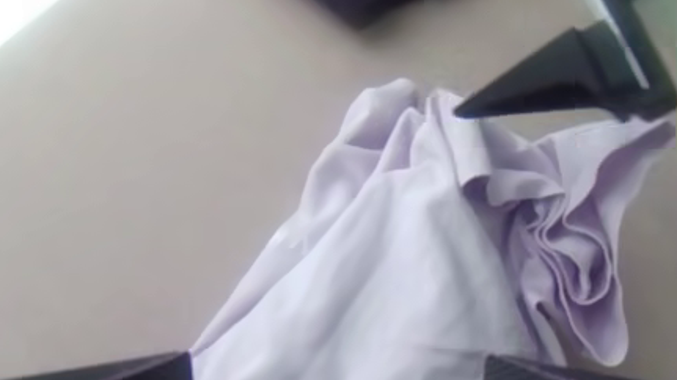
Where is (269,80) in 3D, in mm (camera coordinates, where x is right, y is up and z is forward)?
(-49, 78, 380)

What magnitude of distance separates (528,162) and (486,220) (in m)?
0.052

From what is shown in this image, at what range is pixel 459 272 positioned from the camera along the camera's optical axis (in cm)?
27.4

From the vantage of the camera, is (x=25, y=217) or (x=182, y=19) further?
(x=182, y=19)

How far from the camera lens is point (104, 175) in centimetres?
31.2

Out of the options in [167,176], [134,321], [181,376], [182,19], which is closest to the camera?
[181,376]

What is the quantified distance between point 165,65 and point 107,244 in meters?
0.138

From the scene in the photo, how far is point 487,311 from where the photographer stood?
0.269m

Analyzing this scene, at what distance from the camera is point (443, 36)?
0.456m

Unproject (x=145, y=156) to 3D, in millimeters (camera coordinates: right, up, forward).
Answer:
(-121, 22, 326)

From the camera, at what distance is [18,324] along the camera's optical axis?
0.257 metres

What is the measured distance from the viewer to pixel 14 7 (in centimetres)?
35.0

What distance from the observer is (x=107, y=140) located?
0.323m

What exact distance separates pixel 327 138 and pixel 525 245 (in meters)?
0.150

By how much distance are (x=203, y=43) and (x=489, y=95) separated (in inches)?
8.94

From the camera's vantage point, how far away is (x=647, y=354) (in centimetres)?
37.1

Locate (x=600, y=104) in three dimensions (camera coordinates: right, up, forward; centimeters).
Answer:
(10.8, 3.7, 20.5)

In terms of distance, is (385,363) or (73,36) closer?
(385,363)

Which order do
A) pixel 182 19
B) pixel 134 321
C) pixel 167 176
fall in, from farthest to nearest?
pixel 182 19 → pixel 167 176 → pixel 134 321

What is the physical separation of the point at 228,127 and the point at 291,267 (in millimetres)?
109

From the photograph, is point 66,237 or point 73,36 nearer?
point 66,237

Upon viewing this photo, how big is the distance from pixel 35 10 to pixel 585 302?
43.0cm

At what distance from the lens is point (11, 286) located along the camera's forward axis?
265 millimetres
